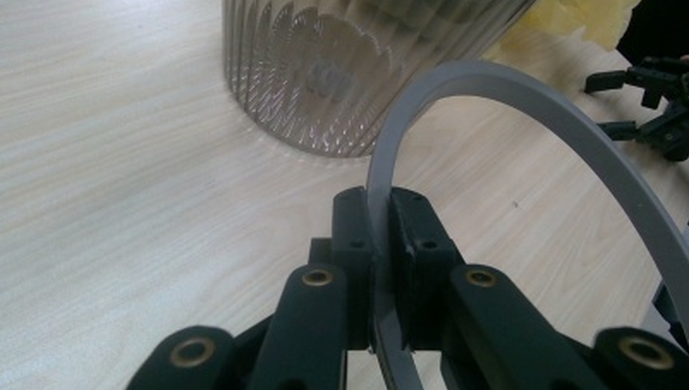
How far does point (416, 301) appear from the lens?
0.078 metres

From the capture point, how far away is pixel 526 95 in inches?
6.97

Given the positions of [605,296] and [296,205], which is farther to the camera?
[605,296]

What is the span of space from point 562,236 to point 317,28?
294 millimetres

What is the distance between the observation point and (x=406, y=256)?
0.260ft

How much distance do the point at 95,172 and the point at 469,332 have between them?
24.0cm

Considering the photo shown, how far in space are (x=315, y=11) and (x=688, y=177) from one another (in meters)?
0.537

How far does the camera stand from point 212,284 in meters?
0.221

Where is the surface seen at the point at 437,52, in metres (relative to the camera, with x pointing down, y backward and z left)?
(-0.074, -0.192, -0.048)

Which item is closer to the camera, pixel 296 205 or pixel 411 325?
pixel 411 325

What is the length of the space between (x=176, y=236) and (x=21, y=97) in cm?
13.0

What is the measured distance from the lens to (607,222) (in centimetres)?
37.6

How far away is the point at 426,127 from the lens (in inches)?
13.49

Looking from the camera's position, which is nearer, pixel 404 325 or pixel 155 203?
pixel 404 325

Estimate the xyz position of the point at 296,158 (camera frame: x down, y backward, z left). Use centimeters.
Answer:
(-2.7, -27.9, 3.6)

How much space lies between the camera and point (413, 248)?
0.077 metres

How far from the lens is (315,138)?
26.3 cm

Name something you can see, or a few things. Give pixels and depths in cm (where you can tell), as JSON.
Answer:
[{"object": "ring", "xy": [530, 110]}, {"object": "bin", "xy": [356, 67], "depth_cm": 20.3}]
